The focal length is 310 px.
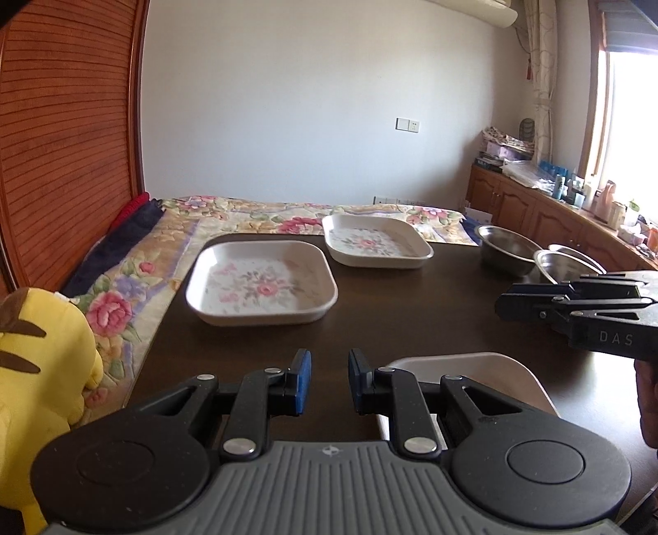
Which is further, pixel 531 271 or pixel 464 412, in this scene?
pixel 531 271

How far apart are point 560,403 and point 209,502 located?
29.4 cm

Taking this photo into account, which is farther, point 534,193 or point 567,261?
point 534,193

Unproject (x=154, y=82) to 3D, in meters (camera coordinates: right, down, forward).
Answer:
(-1.207, -1.373, 1.454)

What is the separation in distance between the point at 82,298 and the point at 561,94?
8.804 feet

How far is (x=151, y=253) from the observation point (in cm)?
75.6

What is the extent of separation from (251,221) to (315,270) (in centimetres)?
88.6

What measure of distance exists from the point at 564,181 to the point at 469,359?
176.7 cm

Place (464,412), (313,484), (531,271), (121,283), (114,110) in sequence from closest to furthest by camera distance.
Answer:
(313,484)
(464,412)
(531,271)
(121,283)
(114,110)

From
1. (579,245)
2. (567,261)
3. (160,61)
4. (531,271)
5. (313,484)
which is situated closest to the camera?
(313,484)

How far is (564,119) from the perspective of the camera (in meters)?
1.410

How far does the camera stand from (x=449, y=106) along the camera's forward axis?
1.832m

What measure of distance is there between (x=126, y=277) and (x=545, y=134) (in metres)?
2.420

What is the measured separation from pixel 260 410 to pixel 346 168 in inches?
83.40

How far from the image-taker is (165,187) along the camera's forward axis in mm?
1875

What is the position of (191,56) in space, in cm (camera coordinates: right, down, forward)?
(-93.6, -150.4, 141.7)

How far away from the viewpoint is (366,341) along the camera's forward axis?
0.884 ft

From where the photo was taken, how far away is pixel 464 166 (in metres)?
2.086

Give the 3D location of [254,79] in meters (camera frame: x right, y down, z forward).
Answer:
(-0.509, -1.333, 1.596)

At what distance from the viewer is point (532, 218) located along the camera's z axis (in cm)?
151.1

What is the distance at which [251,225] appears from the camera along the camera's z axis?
44.21 inches

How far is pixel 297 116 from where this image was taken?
5.843 feet

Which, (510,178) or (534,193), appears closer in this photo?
(534,193)
